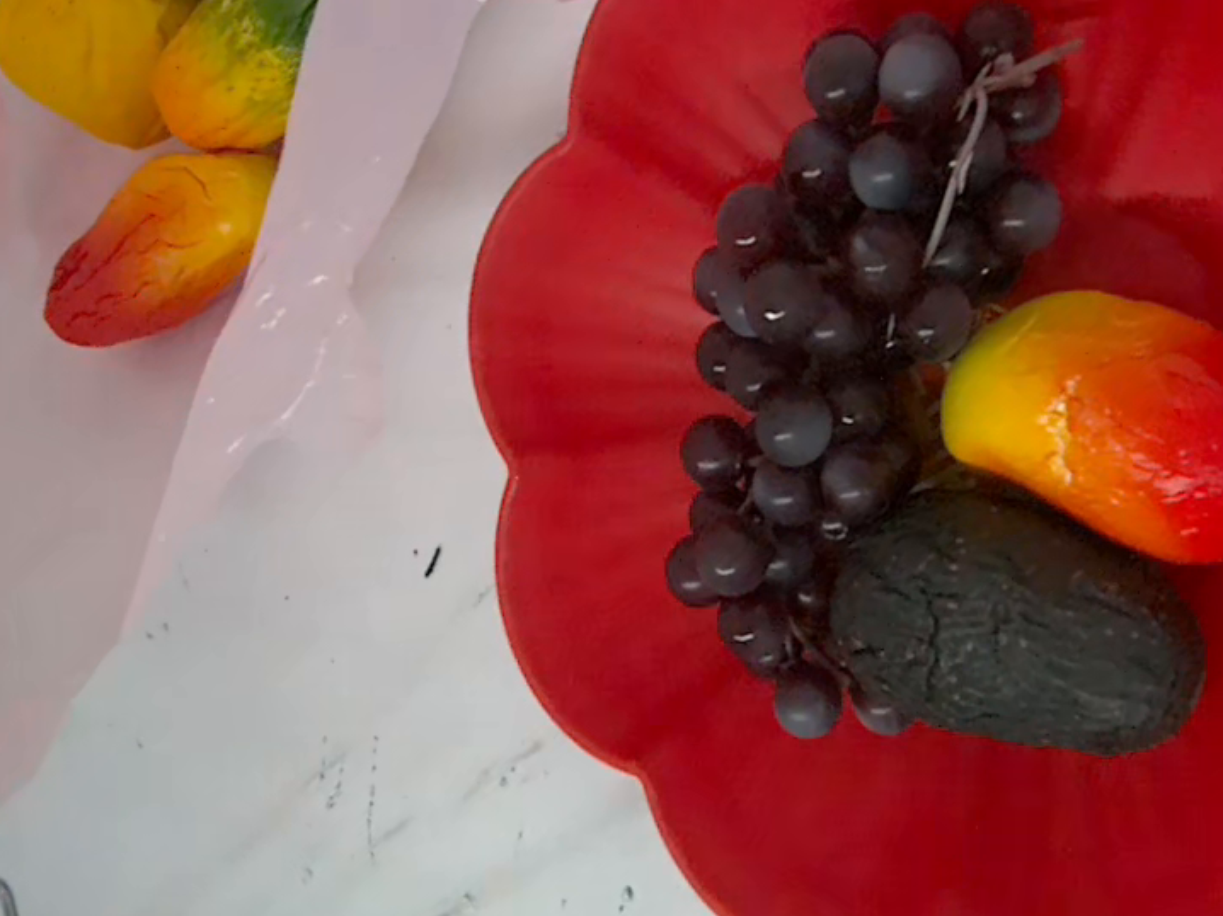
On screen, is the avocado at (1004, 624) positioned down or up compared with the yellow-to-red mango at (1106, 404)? Down
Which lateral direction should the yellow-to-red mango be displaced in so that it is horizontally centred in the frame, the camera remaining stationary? Left
